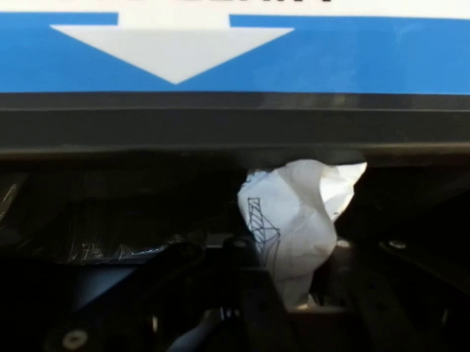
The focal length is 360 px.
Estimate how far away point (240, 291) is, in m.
0.093
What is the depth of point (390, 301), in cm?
8.9
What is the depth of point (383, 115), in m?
0.136
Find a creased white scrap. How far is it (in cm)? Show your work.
Location: (306, 215)
Opposite edges: (237, 201), (337, 239)
Size in pixels = sqrt((337 - 237)^2 + (239 - 201)^2) = 107 px
Actual size: about 3.8 cm
Distance from the camera = focal length * actual size / size in pixels = 360 * 3.8 / 107 = 12.8 cm
